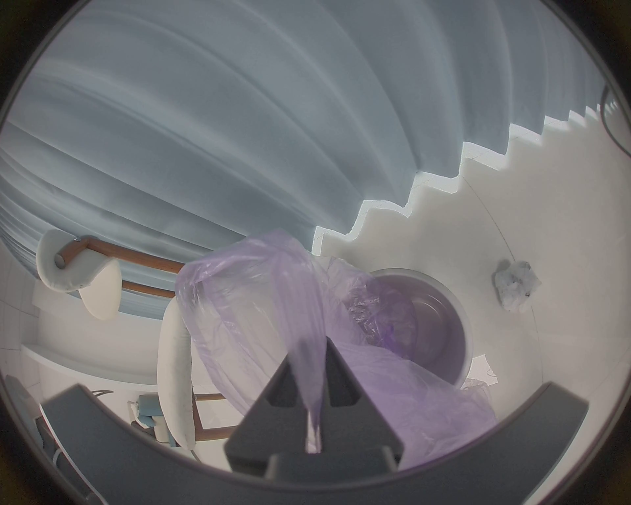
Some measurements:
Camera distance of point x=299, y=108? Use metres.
0.27 metres.
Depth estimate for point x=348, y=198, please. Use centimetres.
50 centimetres.
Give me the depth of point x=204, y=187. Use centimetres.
35 centimetres.
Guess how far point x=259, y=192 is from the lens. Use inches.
18 inches.
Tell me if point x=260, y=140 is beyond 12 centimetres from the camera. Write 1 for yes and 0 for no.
1
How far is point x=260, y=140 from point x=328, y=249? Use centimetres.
43 centimetres.
